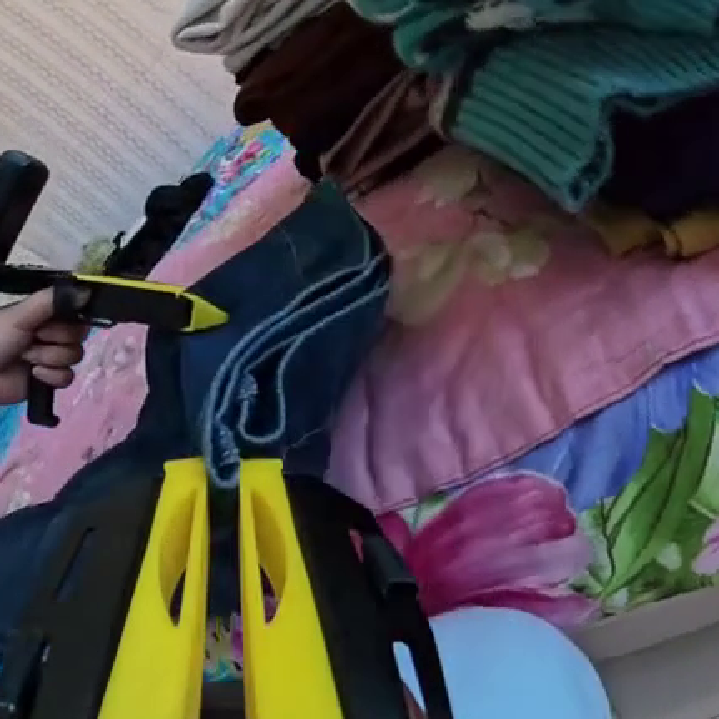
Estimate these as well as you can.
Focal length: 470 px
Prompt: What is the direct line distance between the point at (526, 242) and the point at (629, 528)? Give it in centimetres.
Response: 19.8 centimetres

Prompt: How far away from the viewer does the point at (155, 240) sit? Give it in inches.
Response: 46.9 inches

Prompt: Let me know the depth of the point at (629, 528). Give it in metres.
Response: 0.229 metres

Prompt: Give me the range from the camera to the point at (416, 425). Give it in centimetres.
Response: 30.2 centimetres

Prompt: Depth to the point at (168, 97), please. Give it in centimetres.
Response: 158.0 centimetres

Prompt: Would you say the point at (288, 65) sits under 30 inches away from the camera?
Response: yes

